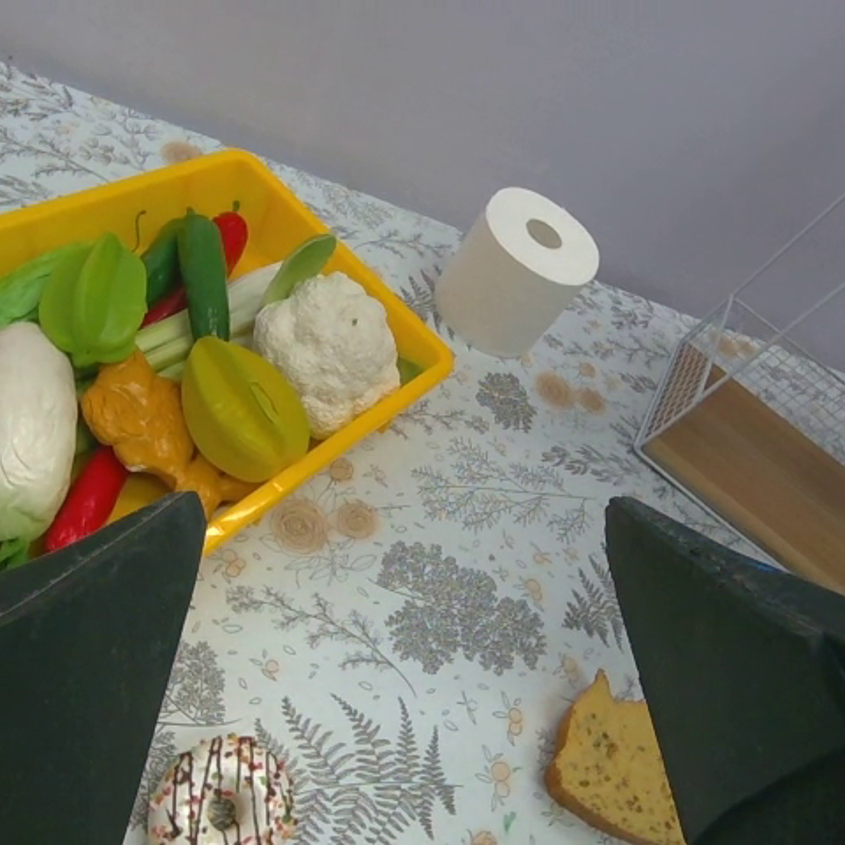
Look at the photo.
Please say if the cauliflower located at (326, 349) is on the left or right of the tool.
left
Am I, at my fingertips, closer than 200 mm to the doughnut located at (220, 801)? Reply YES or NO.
NO
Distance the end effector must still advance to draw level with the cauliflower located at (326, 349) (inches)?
~9.3 in
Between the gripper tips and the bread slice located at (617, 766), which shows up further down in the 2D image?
the bread slice located at (617, 766)
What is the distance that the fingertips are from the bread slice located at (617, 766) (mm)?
~364 mm
